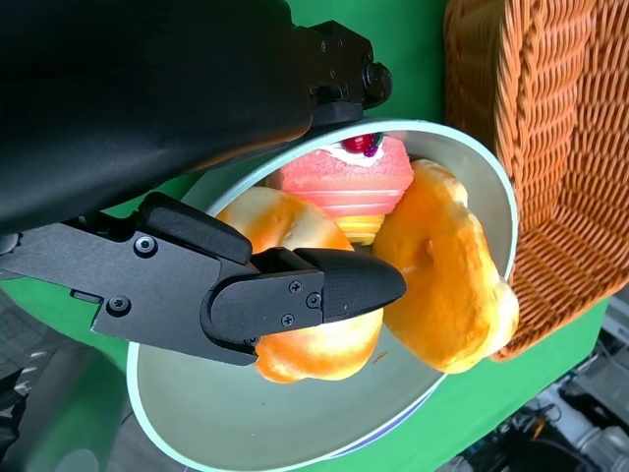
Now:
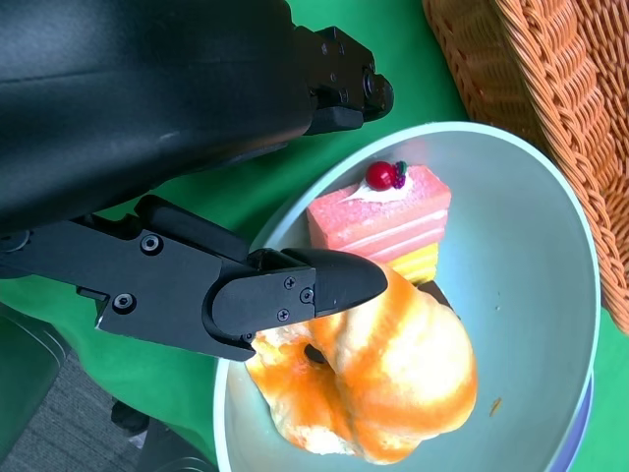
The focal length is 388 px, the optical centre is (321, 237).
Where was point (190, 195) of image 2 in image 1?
hidden
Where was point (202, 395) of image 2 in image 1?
hidden
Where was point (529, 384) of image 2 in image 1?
[398, 380]
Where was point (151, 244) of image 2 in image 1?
on the gripper
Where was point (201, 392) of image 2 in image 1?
hidden
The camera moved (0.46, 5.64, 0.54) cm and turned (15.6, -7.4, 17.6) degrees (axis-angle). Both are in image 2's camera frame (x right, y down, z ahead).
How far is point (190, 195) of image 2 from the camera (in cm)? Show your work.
In image 1: hidden, so can't triangulate
Estimated depth ≈ 19.6 cm
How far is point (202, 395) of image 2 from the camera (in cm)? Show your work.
In image 1: hidden, so can't triangulate
Estimated depth ≈ 20.5 cm
